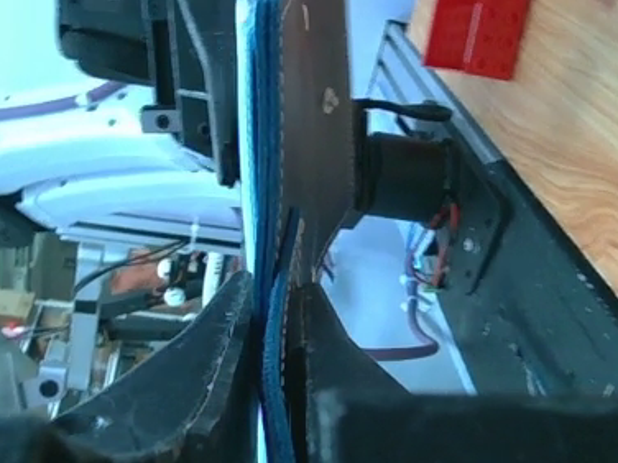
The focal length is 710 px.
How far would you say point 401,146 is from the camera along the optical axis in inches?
20.18

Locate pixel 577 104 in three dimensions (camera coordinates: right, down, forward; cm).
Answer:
(14.6, -6.9, 38.1)

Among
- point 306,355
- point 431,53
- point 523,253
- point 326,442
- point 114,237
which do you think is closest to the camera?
point 326,442

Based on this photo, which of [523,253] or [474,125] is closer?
[523,253]

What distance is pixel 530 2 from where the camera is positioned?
0.45 metres

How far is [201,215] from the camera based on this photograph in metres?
0.87

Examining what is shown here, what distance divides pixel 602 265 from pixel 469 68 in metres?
0.17

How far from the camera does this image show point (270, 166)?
0.382ft

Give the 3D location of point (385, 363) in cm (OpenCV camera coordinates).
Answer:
(6.7, 11.5, 62.4)

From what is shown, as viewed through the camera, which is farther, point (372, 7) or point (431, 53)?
point (372, 7)

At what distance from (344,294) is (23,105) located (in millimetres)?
449

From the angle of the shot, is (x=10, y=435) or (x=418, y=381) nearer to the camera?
(x=10, y=435)

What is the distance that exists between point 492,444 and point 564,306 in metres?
0.36

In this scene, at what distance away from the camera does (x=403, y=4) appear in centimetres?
76.4

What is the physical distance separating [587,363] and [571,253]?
59 mm

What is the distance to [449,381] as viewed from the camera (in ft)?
1.60

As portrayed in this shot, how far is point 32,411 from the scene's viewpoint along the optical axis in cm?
88.6

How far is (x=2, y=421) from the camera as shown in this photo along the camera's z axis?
34 millimetres

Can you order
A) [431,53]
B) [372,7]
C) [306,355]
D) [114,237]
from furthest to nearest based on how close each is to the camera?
1. [114,237]
2. [372,7]
3. [431,53]
4. [306,355]

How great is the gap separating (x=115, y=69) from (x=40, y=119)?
0.382 feet

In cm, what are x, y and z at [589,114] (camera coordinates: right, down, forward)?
(14.7, -6.2, 36.7)

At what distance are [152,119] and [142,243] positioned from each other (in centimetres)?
60.1

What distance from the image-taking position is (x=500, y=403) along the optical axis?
34 mm
